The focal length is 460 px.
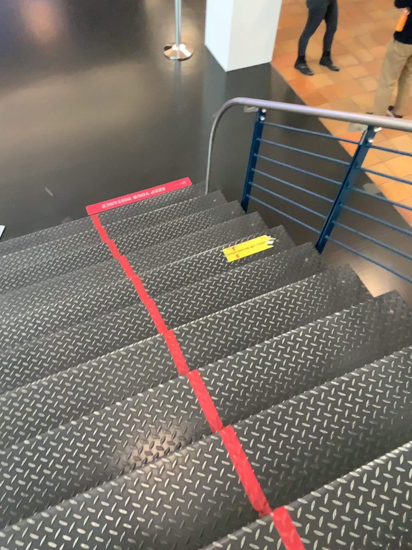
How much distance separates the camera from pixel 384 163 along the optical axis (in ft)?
14.5

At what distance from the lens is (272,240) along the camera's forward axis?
9.49 feet

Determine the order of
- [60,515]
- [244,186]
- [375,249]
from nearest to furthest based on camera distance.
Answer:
1. [60,515]
2. [375,249]
3. [244,186]

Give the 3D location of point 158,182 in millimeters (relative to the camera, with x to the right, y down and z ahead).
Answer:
(-438, -819, 4305)

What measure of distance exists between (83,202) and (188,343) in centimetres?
249

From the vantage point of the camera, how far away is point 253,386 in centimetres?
180

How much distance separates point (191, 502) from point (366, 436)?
63cm

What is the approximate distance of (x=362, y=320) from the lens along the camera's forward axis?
204 cm

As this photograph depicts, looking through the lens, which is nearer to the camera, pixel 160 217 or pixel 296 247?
pixel 296 247

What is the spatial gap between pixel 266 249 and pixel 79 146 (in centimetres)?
260

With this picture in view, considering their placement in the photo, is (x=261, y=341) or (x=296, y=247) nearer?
(x=261, y=341)

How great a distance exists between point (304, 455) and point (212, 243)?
175 cm

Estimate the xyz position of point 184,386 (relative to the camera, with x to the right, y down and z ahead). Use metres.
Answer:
(-0.08, 0.47, 1.83)

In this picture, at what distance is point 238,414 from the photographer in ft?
5.54

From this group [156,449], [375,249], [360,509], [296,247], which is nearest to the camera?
[360,509]

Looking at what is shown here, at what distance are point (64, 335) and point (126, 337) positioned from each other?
35cm

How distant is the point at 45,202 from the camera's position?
4094 millimetres

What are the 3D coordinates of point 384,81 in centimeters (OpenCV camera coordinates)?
(176, -184, 447)

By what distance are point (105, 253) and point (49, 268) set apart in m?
0.38

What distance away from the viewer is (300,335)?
6.51ft

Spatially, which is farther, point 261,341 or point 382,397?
point 261,341

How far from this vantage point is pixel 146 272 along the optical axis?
9.06 ft

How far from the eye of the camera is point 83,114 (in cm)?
481
